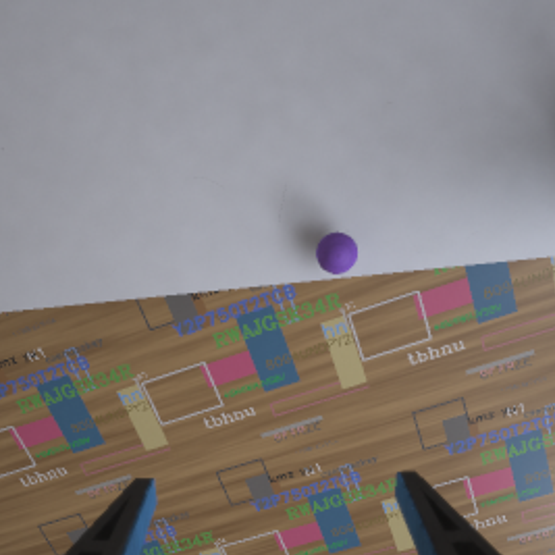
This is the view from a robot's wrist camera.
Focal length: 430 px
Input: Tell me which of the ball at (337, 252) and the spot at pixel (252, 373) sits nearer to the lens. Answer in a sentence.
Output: Between the ball at (337, 252) and the spot at pixel (252, 373), the one that comes first in depth is the ball at (337, 252).
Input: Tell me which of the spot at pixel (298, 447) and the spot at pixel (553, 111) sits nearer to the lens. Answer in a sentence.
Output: Between the spot at pixel (298, 447) and the spot at pixel (553, 111), the one that comes first in depth is the spot at pixel (553, 111).
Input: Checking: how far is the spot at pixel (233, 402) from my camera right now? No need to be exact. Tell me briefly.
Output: The depth of the spot at pixel (233, 402) is 32 centimeters.
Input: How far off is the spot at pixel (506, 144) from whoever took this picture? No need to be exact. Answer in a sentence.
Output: The distance between the camera and the spot at pixel (506, 144) comes out to 29 centimeters.
